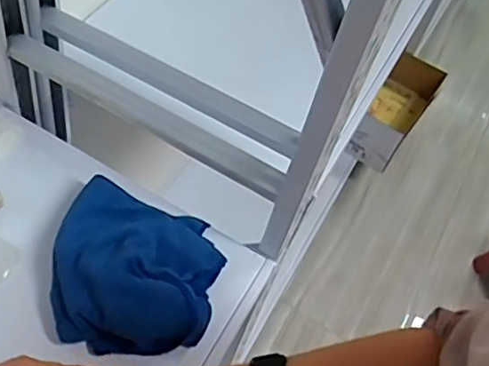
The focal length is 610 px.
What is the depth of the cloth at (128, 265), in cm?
61.6
